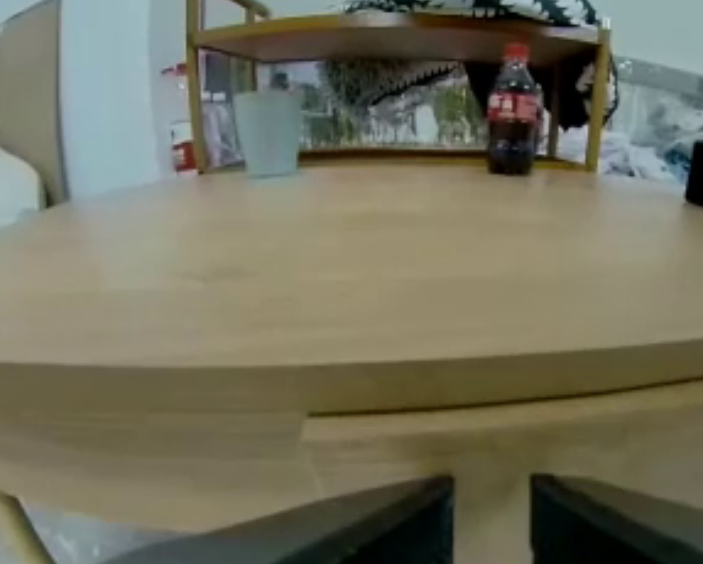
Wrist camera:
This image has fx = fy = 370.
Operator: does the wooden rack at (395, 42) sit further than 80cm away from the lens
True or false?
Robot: false
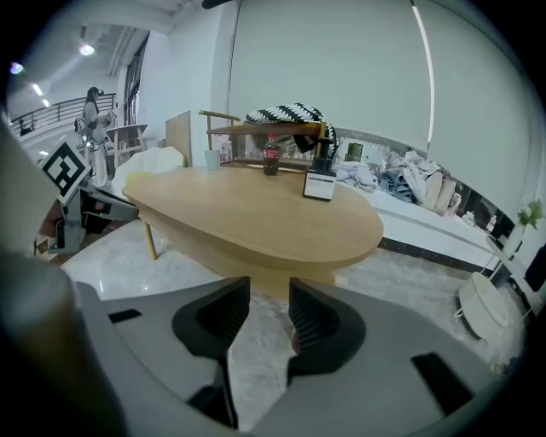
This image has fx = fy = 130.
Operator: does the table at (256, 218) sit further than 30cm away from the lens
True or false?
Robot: false
